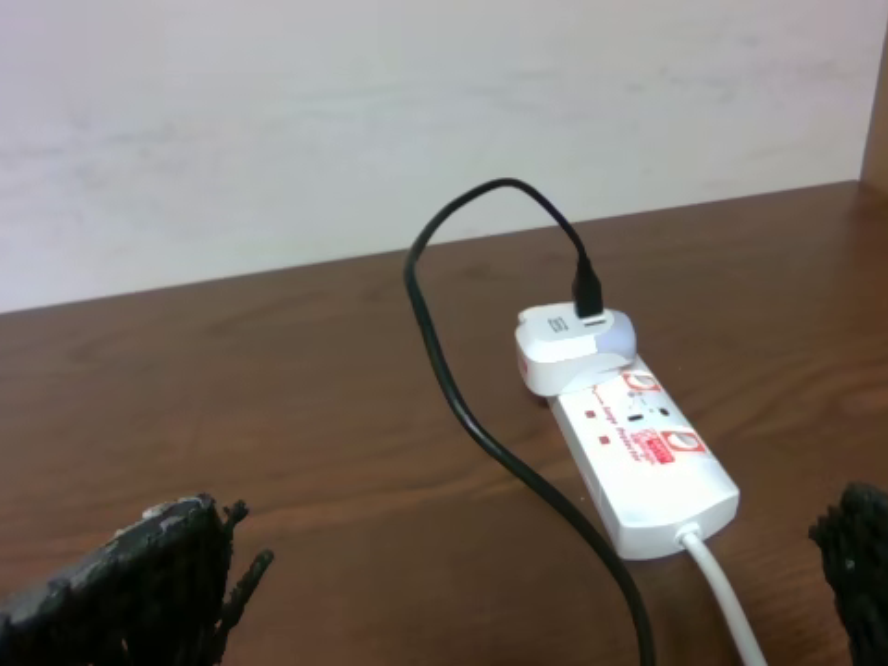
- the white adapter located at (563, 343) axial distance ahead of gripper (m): 0.236
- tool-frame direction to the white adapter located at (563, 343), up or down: down
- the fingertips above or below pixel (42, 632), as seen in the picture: above
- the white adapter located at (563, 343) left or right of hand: right
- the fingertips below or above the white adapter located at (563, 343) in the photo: below
